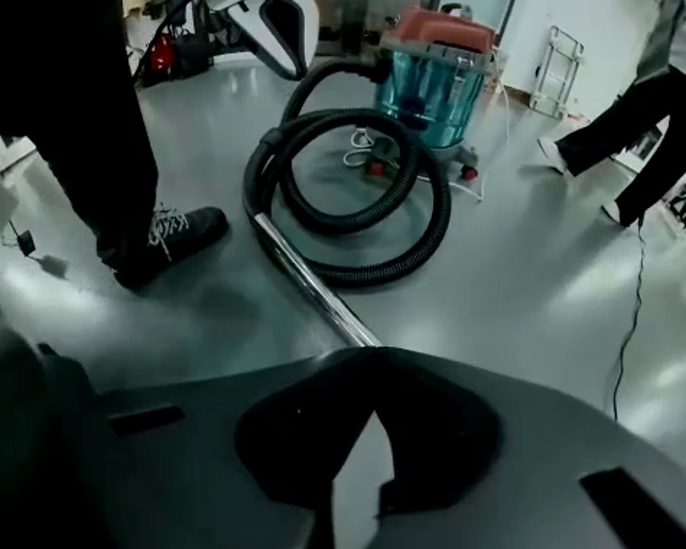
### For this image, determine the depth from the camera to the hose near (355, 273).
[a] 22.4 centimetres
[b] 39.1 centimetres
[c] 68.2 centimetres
b

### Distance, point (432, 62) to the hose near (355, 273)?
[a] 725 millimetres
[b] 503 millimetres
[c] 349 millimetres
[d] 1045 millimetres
b

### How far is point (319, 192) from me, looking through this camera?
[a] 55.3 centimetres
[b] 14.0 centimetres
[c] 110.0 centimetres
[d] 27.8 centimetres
a

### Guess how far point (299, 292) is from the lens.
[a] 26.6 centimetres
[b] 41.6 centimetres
b

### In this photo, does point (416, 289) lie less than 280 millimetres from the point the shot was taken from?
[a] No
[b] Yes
a

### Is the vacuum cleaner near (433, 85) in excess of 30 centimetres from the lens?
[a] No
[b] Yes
b

